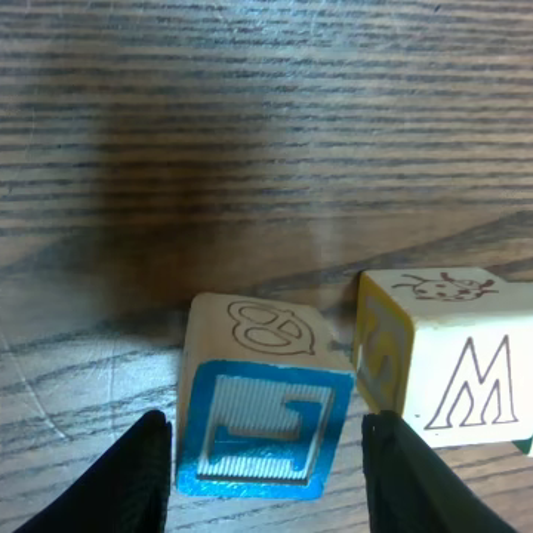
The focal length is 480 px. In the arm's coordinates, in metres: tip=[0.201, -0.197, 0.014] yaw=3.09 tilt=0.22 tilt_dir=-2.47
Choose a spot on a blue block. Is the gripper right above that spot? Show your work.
Blue block: at (267, 412)
Going straight down, the gripper lands at: (259, 437)
Offset right in the image ≈ 0.001 m
Offset up in the image ≈ 0.009 m
Image right, in the arm's axes = (cos(yaw), sin(yaw)) = (cos(3.09), sin(3.09)) = (-0.999, 0.052)
Image up, in the arm's axes = (-sin(yaw), cos(yaw)) = (-0.052, -0.999)
Move = offset right × image right + offset up × image up = 0.001 × (-0.999, 0.052) + 0.009 × (-0.052, -0.999) = (-0.001, -0.009) m
Goal = tip + move = (0.201, -0.197) + (-0.001, -0.009) = (0.200, -0.206) m
Length of the move = √((-0.001)² + (-0.009)²) = 0.009 m
Lined up (within 0.02 m)? 0.009 < 0.02, so yes
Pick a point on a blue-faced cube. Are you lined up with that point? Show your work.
Blue-faced cube: at (267, 379)
Going straight down, the gripper lands at: (259, 437)
Offset right in the image ≈ 0.000 m
Offset up in the image ≈ 0.016 m
Image right, in the arm's axes = (cos(yaw), sin(yaw)) = (cos(3.09), sin(3.09)) = (-0.999, 0.052)
Image up, in the arm's axes = (-sin(yaw), cos(yaw)) = (-0.052, -0.999)
Move = offset right × image right + offset up × image up = 0.000 × (-0.999, 0.052) + 0.016 × (-0.052, -0.999) = (-0.001, -0.016) m
Goal = tip + move = (0.201, -0.197) + (-0.001, -0.016) = (0.200, -0.213) m
Length of the move = √((-0.001)² + (-0.016)²) = 0.016 m
Lined up (within 0.02 m)? 0.016 < 0.02, so yes
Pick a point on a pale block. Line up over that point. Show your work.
Pale block: at (458, 332)
Going straight down, the gripper lands at: (259, 437)
Offset right in the image ≈ 0.036 m
Offset up in the image ≈ 0.023 m
Image right, in the arm's axes = (cos(yaw), sin(yaw)) = (cos(3.09), sin(3.09)) = (-0.999, 0.052)
Image up, in the arm's axes = (-sin(yaw), cos(yaw)) = (-0.052, -0.999)
Move = offset right × image right + offset up × image up = 0.036 × (-0.999, 0.052) + 0.023 × (-0.052, -0.999) = (-0.037, -0.021) m
Goal = tip + move = (0.201, -0.197) + (-0.037, -0.021) = (0.164, -0.218) m
Length of the move = √((-0.037)² + (-0.021)²) = 0.043 m
Lined up already (within 0.02 m)? 0.043 ≥ 0.02, so no
